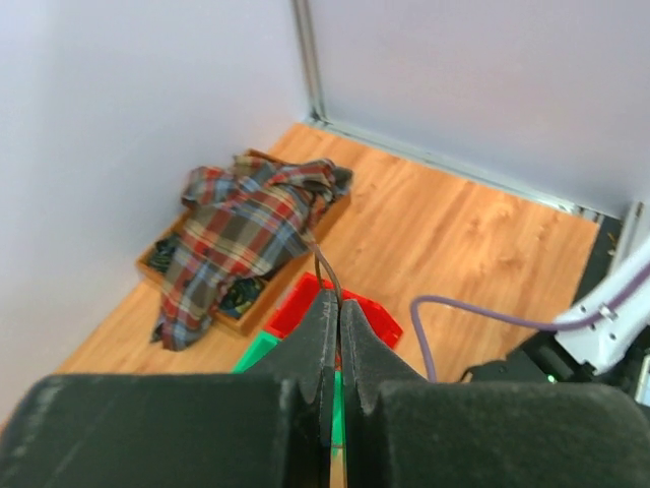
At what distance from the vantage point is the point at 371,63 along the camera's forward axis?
3.042ft

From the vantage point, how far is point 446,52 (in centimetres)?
81.4

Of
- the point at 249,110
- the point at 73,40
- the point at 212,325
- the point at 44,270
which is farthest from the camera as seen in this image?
the point at 249,110

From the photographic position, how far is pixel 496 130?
876mm

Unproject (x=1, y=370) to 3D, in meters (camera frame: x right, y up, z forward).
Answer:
(-0.497, -0.194, 0.683)

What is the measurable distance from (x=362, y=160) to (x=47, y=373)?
2.375ft

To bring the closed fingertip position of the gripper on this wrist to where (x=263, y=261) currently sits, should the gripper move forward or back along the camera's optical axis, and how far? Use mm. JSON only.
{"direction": "forward", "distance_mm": 542}

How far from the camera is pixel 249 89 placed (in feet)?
2.99

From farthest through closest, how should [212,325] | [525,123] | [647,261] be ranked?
[525,123] > [212,325] > [647,261]

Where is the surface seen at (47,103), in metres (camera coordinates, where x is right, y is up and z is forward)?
(-0.371, 0.188, 0.597)

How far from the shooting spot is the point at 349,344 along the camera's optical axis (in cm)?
9.7

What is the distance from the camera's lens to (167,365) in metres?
0.75

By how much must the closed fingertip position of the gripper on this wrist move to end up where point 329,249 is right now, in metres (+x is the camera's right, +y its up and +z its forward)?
(0.005, 0.009, 0.694)

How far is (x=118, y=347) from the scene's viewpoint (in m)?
0.78

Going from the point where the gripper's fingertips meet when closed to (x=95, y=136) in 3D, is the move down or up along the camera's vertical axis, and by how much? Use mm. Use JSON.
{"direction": "up", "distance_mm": 182}

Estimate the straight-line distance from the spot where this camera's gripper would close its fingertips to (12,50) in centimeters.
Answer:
60.3

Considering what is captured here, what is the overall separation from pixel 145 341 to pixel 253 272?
25.5cm

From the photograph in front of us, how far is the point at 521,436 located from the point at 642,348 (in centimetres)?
67.1

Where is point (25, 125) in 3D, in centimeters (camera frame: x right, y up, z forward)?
(-39.2, 15.5, 58.5)

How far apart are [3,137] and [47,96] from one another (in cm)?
7.7

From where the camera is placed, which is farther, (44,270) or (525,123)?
(525,123)

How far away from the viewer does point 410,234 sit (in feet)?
2.75

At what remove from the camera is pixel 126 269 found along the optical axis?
2.676ft

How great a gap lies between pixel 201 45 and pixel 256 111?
0.20m

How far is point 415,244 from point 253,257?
0.32 meters

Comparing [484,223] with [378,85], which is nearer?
[484,223]

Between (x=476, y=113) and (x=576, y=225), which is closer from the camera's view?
(x=576, y=225)
